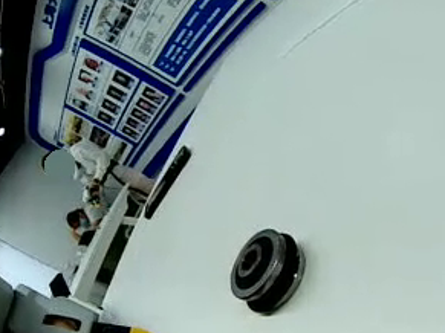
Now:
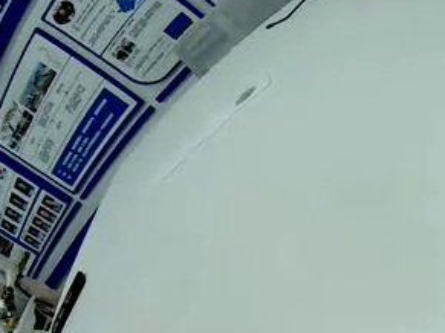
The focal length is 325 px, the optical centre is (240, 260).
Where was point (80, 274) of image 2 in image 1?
[184, 149]
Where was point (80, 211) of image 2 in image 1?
[182, 103]
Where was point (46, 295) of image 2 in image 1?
[142, 183]
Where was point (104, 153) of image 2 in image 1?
[210, 47]
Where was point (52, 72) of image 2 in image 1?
out of view
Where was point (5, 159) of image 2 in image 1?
[102, 53]
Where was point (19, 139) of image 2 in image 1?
[117, 33]
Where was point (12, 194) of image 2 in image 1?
[110, 86]
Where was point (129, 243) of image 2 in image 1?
[249, 111]
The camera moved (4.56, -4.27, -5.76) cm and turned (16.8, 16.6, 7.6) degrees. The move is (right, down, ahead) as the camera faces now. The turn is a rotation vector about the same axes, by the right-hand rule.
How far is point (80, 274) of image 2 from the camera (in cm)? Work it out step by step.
In image 1: (184, 149)
Lens distortion: too large to triangulate
Depth by eye ≈ 63.1 cm
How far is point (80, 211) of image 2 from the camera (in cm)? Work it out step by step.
In image 1: (182, 103)
Lens distortion: too large to triangulate
Depth by eye ≈ 270.1 cm
